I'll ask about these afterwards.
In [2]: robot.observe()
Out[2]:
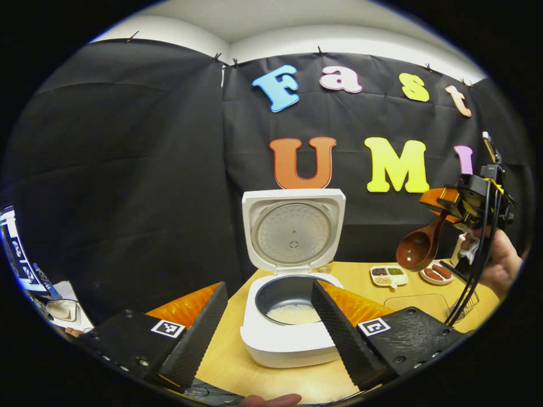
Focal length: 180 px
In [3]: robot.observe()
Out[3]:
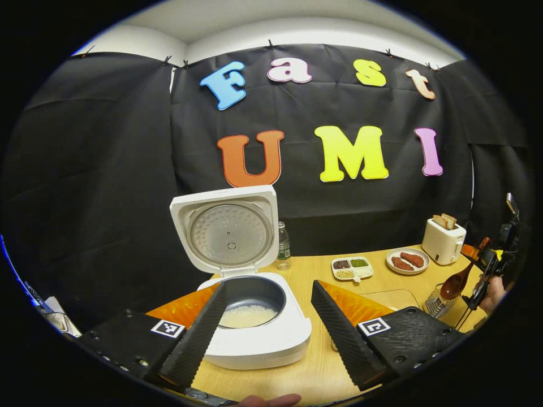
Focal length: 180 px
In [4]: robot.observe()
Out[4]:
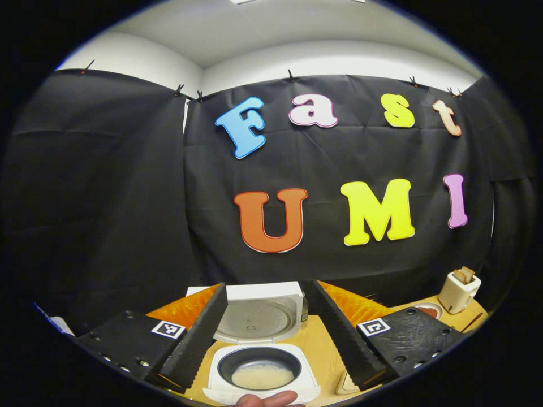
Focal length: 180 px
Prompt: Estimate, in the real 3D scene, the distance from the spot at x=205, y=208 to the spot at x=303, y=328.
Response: 73.3 cm

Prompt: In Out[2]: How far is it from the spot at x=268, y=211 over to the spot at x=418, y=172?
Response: 78.5 cm

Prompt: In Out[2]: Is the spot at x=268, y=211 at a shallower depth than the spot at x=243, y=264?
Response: Yes

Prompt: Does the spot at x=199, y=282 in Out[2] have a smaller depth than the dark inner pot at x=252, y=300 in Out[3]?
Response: No

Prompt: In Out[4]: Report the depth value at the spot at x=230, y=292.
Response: 29.4 cm

